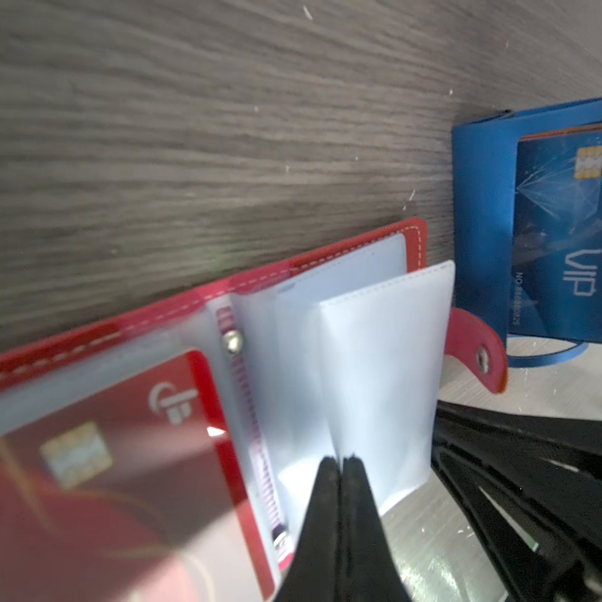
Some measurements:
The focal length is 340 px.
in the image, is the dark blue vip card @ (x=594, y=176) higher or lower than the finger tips Higher
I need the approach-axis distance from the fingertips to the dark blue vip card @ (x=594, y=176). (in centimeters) 7.3 centimetres
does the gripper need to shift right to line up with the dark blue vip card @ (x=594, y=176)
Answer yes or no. Yes
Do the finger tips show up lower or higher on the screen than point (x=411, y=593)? Higher
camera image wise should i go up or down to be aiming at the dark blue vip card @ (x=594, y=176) Up
